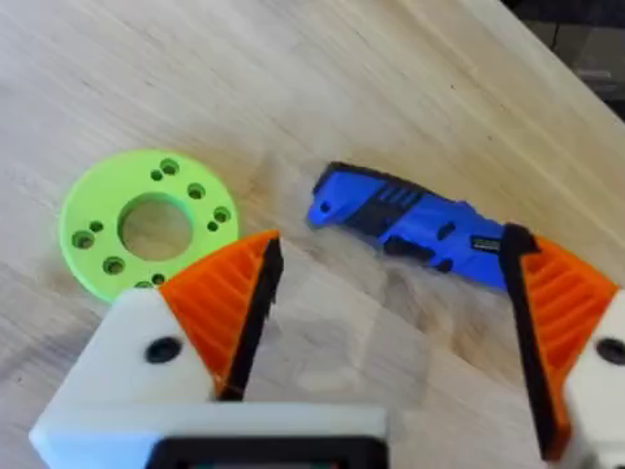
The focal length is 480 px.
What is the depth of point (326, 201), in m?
0.291
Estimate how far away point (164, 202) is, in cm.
26.9
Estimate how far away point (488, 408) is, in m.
0.348
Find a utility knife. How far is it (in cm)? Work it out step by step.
Pixel: (412, 235)
Edge pixels: (405, 256), (428, 190)
Apparent size = √((428 − 405)² + (256 − 190)²) = 70 px
True size ≈ 4.6 cm
Depth = focal length × true size ÷ apparent size = 480 × 4.6 ÷ 70 = 31.5 cm
